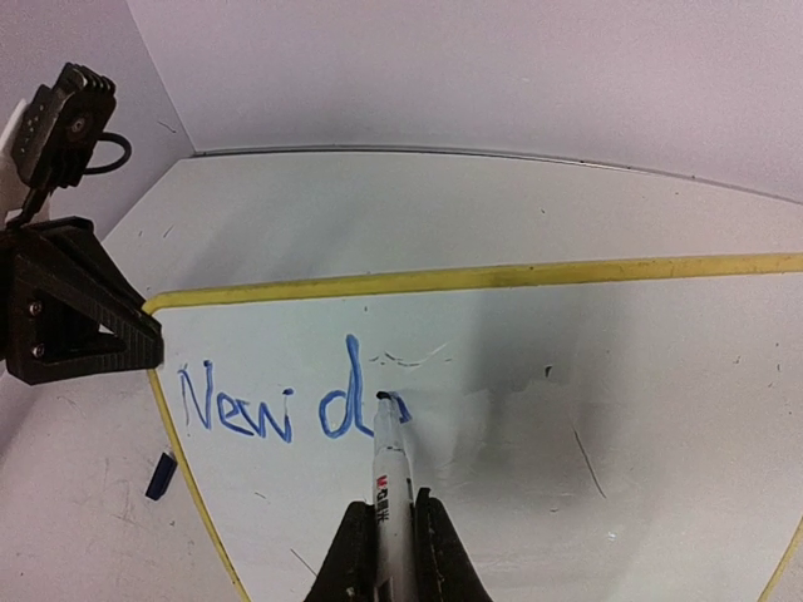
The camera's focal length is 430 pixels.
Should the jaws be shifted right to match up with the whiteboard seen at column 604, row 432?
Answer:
yep
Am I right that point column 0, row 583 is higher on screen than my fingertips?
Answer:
nope
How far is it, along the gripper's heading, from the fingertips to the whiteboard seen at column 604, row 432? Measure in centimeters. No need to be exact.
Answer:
4cm
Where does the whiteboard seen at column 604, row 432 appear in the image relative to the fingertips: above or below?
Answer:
above
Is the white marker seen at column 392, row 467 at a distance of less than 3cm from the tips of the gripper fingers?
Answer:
yep
